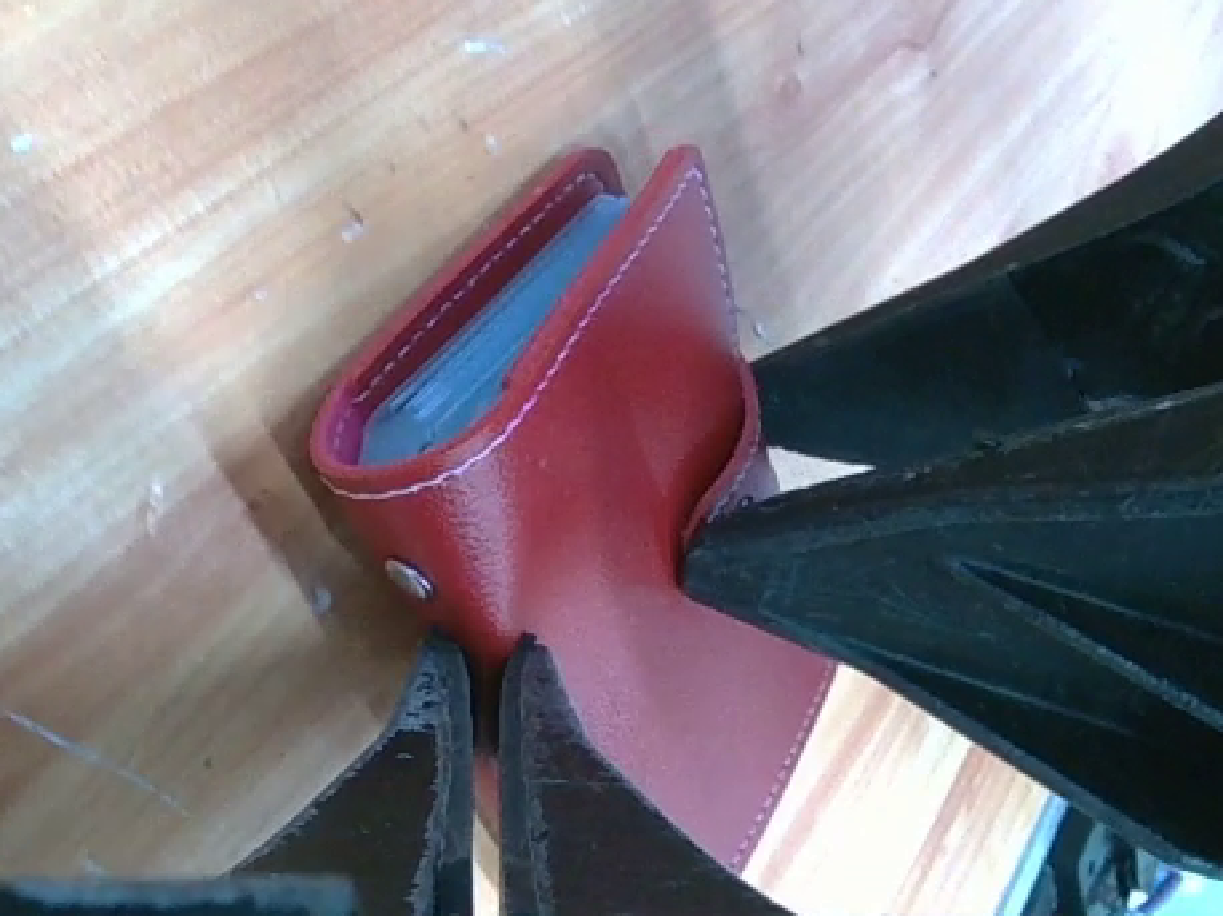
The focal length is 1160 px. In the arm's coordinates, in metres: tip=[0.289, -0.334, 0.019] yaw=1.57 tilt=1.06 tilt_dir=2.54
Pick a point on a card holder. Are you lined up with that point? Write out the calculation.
Card holder: at (524, 519)
Where the gripper would land if it went straight down: (430, 651)
Gap right in the picture ≈ -0.009 m (as if seen from straight overhead; perspective puts the point's pixel right of the landing spot)
Gap up in the picture ≈ 0.020 m
Picture right, in the arm's axes = (cos(yaw), sin(yaw)) = (cos(1.57), sin(1.57)) = (0.001, 1.000)
Picture up, in the arm's axes = (-sin(yaw), cos(yaw)) = (-1.000, 0.001)
Move = gap right * picture right + gap up * picture up = -0.009 * (0.001, 1.000) + 0.020 * (-1.000, 0.001) = (-0.020, -0.009) m
New position = tip + move = (0.289, -0.334) + (-0.020, -0.009) = (0.269, -0.343) m
Distance to move = sqrt((-0.020)^2 + (-0.009)^2) = 0.022 m
Lined up (within 0.02 m)? 0.022 >= 0.02, so no
